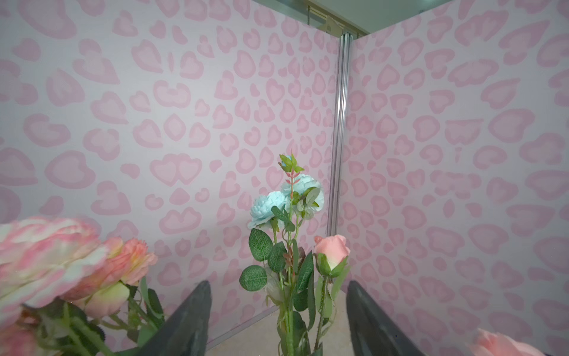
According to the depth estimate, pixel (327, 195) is 0.841 metres from the camera.
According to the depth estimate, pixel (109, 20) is 0.404 metres from the camera.
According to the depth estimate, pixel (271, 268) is 0.281 metres from the camera.
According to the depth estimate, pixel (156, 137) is 0.478 metres from the camera.
